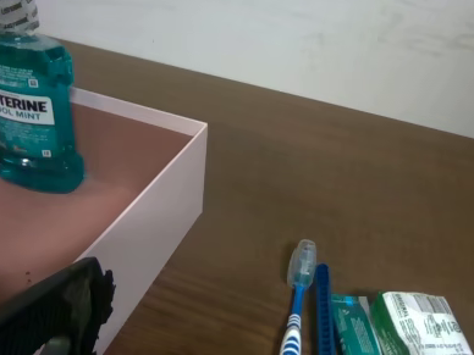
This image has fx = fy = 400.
closer object to fingertips the blue toothbrush vs the teal mouthwash bottle - The blue toothbrush.
